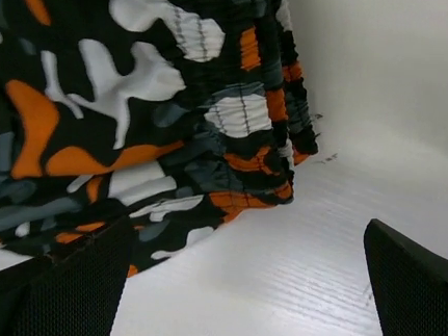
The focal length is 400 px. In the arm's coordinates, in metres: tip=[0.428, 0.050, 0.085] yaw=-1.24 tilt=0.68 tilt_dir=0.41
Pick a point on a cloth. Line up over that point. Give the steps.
Cloth: at (112, 74)
Spot straight below the gripper: (261, 186)
Error right in the picture ≈ -0.053 m
Error up in the picture ≈ 0.056 m
Picture right, in the arm's axes = (cos(yaw), sin(yaw)) = (cos(-1.24), sin(-1.24)) = (0.325, -0.946)
Picture up, in the arm's axes = (-sin(yaw), cos(yaw)) = (0.946, 0.325)
Move = error right · picture right + error up · picture up = -0.053 · (0.325, -0.946) + 0.056 · (0.946, 0.325) = (0.036, 0.068) m
Target = tip + move = (0.428, 0.050) + (0.036, 0.068) = (0.464, 0.118) m
Distance to move = √(0.036² + 0.068²) = 0.077 m
Lined up already (within 0.02 m)? 0.077 ≥ 0.02, so no
